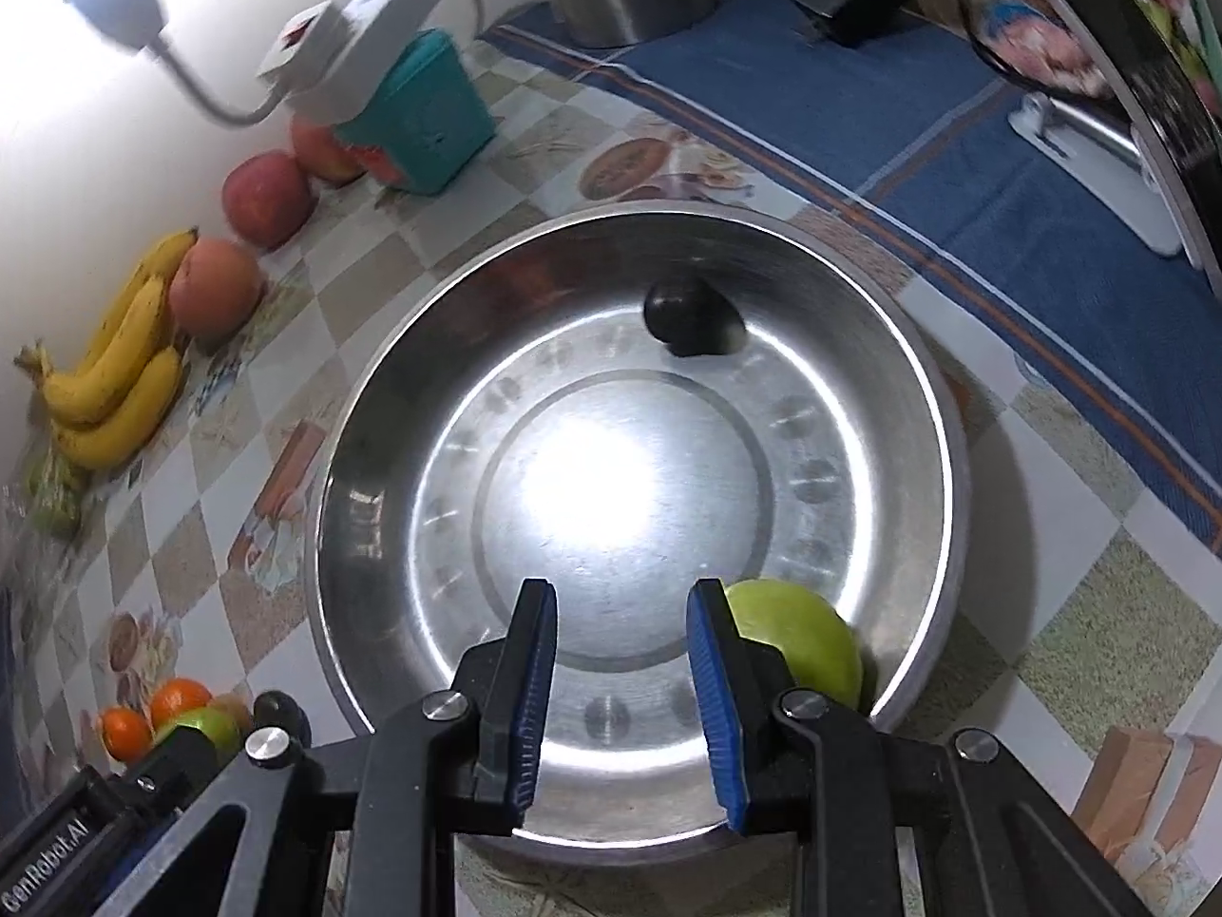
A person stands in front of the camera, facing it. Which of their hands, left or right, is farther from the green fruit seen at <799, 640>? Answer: Right
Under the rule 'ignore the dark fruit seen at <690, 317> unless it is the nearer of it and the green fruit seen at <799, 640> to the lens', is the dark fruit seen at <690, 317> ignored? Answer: Yes
